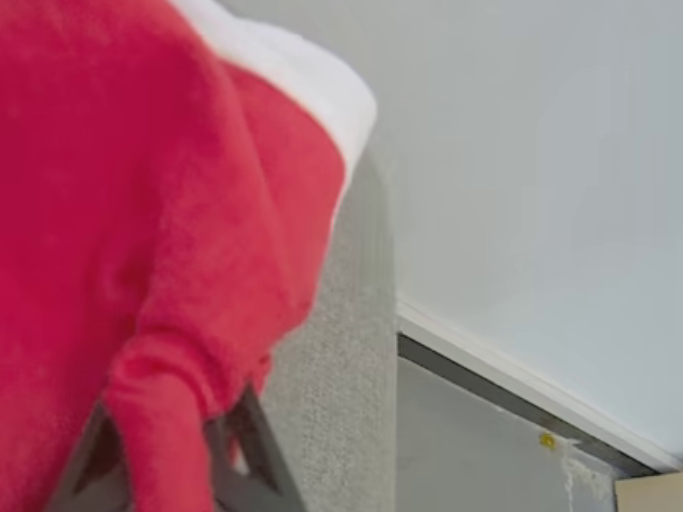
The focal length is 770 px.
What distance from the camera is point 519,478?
0.898m

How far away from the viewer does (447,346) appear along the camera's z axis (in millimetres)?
735

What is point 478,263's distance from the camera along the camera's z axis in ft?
2.029

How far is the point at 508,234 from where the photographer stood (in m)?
0.586

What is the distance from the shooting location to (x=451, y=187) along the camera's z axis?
1.789ft

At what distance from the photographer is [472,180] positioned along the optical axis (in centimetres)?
54.0

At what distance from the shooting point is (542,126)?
0.498m

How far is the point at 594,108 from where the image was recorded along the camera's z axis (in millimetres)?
485

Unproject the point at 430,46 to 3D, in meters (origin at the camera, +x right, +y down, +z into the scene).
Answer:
(0.046, -0.114, 0.450)

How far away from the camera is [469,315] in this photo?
26.84 inches

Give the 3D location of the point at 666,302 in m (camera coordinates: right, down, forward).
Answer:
(0.252, 0.039, 0.647)

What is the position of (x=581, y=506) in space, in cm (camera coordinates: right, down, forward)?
(29.0, 30.6, 95.2)
